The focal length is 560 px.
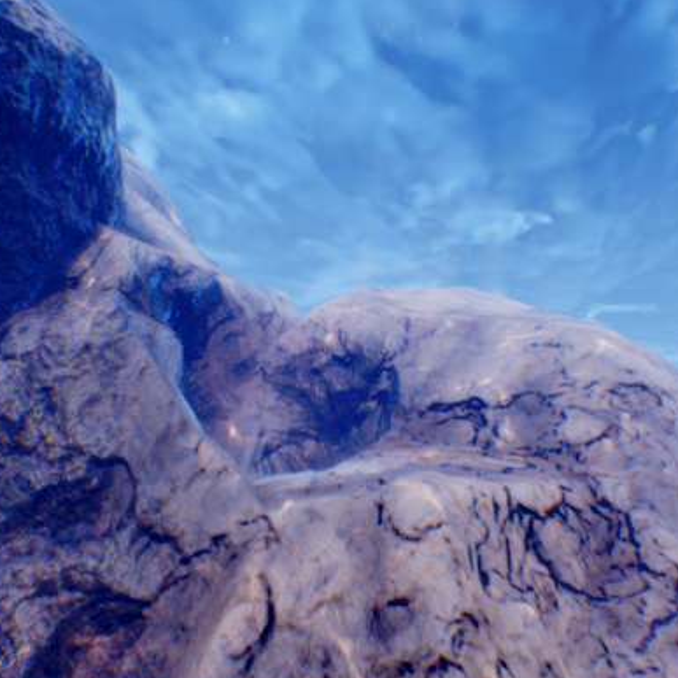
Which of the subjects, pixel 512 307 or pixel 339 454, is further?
pixel 512 307

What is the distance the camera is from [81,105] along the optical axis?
4.30 metres

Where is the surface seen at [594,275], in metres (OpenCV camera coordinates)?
(9.23, -2.32, 19.60)

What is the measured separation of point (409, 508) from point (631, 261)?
17.9 meters

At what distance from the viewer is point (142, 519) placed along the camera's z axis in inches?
146

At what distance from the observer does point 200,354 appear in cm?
561

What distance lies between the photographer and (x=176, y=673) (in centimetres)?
327

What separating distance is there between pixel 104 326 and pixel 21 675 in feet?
6.92

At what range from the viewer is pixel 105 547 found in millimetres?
3711

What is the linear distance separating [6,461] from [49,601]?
3.14 ft

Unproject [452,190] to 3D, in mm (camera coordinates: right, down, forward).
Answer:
(3339, -4376, 15905)

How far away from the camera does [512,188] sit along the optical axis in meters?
15.3

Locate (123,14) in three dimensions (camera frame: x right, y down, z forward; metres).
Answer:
(-4.56, -6.92, 11.72)

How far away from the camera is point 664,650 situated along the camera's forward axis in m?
3.05

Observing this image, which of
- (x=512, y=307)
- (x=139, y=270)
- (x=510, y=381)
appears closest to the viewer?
(x=139, y=270)

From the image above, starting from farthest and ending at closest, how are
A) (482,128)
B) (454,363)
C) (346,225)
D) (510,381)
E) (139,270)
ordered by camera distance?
(346,225) > (482,128) > (454,363) > (510,381) > (139,270)

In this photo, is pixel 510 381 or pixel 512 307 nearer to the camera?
pixel 510 381

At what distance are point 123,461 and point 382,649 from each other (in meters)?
2.10

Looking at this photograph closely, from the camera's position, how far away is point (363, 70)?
1197 centimetres

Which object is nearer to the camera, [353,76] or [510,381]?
[510,381]

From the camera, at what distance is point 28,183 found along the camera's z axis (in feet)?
13.6

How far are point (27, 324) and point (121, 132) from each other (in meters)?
13.9

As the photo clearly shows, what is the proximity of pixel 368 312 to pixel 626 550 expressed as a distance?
137 inches
